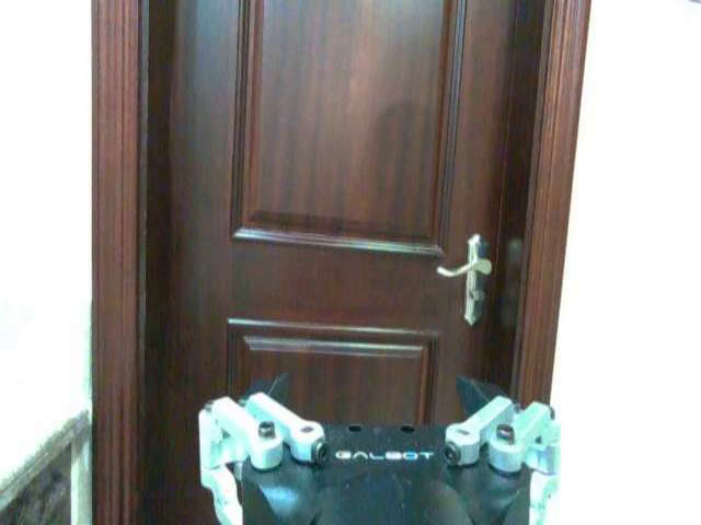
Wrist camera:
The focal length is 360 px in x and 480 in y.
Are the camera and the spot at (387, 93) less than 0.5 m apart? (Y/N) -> N.
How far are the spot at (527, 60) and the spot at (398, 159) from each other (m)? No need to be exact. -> 0.30
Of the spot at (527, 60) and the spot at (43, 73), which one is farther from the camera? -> spot at (527, 60)
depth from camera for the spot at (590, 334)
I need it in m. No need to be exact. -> 0.73
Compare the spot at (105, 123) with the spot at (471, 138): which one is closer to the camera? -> spot at (105, 123)
